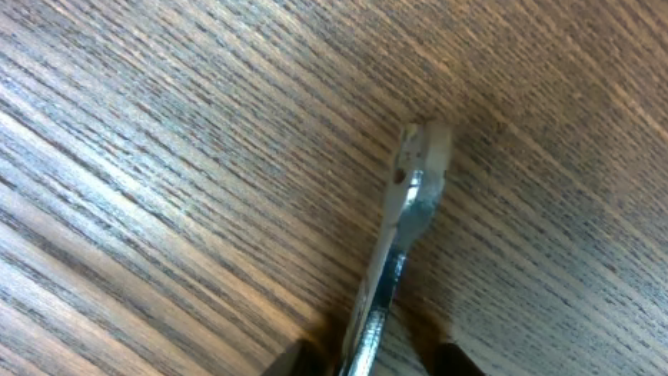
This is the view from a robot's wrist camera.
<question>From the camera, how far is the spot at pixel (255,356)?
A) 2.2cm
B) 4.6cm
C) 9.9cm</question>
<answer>C</answer>
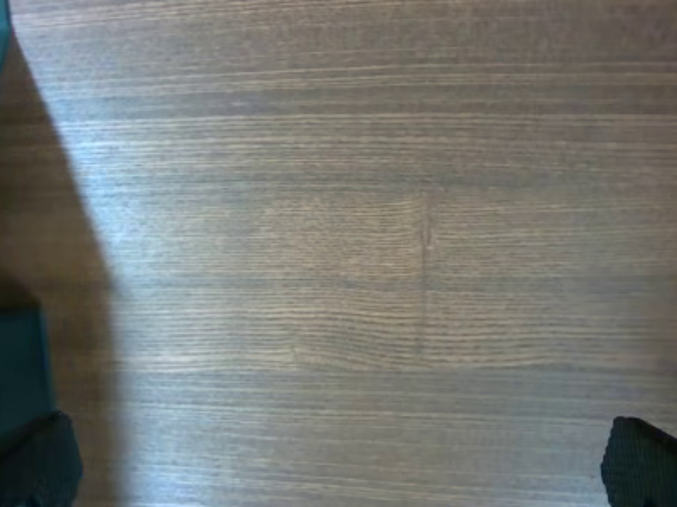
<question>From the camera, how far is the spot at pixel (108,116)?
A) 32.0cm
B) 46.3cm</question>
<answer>A</answer>
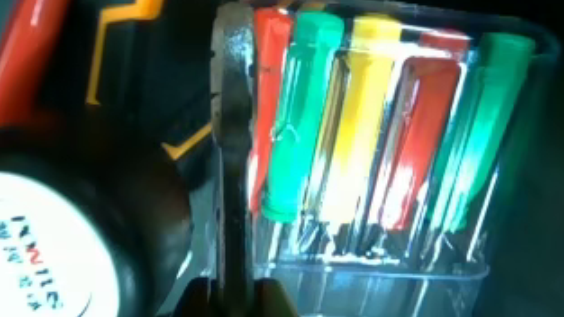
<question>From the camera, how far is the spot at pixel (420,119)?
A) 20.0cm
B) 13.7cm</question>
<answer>B</answer>
